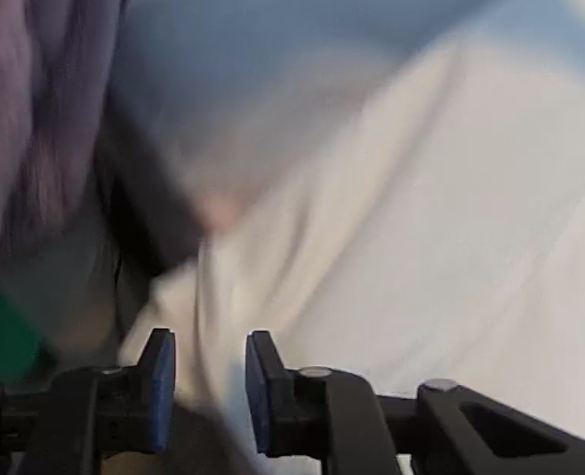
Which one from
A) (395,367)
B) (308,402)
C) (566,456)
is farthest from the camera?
(395,367)

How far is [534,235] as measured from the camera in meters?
0.251

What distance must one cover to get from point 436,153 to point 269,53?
9.4cm

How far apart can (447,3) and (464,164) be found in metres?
0.104

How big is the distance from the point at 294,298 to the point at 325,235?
29 millimetres

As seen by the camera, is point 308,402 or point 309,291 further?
point 309,291

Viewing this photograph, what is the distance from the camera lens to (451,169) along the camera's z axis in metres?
0.255

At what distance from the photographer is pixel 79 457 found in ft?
0.214

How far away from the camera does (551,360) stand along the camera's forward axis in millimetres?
233

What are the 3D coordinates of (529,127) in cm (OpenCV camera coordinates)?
(12.1, -5.4, 27.0)

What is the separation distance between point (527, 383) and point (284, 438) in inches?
6.91

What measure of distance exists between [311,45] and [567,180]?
0.477 ft

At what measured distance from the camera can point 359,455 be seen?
0.232 feet

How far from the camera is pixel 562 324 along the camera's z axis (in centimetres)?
23.9

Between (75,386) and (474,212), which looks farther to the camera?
(474,212)

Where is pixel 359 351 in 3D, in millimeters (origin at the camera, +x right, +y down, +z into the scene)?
(28, 46, 228)

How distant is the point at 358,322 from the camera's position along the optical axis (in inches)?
9.06

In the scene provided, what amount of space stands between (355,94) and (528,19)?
0.413 feet

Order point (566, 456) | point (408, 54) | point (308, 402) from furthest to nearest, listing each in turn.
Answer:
point (408, 54)
point (308, 402)
point (566, 456)

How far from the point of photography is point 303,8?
0.280 meters

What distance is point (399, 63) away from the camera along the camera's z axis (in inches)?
11.11

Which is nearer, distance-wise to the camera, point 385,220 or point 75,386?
point 75,386

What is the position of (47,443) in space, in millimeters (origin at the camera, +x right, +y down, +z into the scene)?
(-32, 28, 68)
